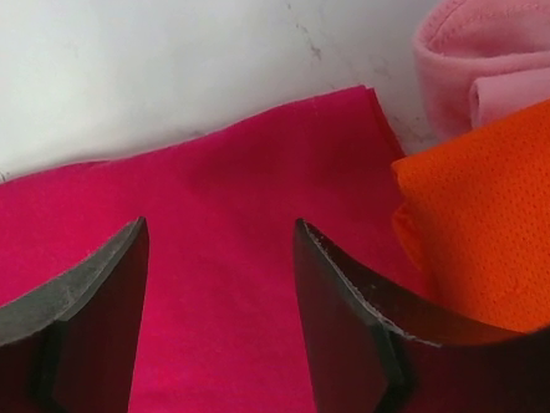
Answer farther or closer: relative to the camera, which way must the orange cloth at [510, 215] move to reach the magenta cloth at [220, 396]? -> farther
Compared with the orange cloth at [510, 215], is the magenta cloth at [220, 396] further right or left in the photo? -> left
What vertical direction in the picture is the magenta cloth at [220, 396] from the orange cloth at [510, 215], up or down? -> down
